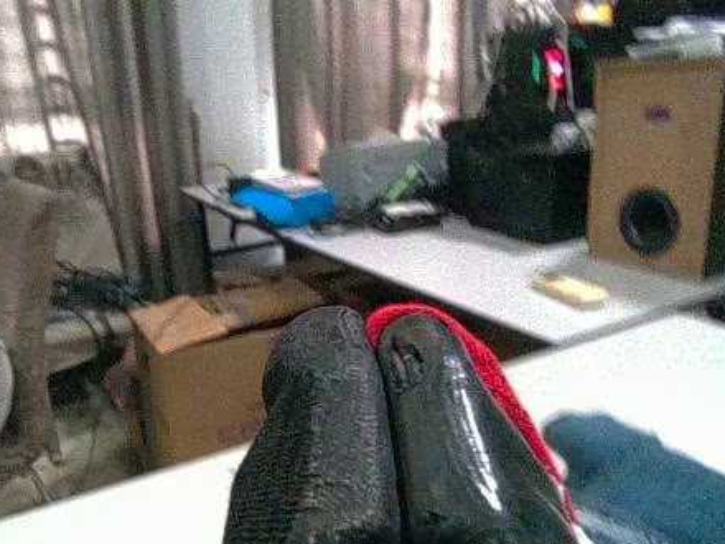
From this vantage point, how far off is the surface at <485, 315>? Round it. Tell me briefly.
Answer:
The distance between the lens and the surface at <485, 315> is 38 inches.
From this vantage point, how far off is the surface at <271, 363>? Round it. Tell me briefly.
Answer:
The distance between the lens and the surface at <271, 363> is 3 inches.
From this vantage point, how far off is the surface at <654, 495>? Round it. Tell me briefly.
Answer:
The distance between the lens and the surface at <654, 495> is 16 inches.
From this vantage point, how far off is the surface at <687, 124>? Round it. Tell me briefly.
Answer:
The distance between the lens and the surface at <687, 124> is 41 inches.
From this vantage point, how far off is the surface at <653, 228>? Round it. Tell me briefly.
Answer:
The distance between the lens and the surface at <653, 228> is 44 inches.
